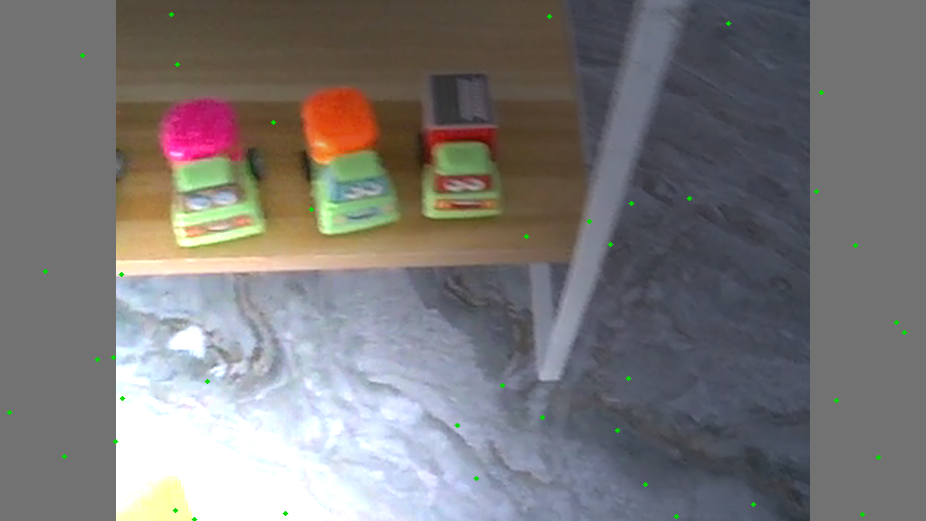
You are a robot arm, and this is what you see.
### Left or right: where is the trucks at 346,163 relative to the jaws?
left

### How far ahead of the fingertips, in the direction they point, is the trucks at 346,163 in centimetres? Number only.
18.0

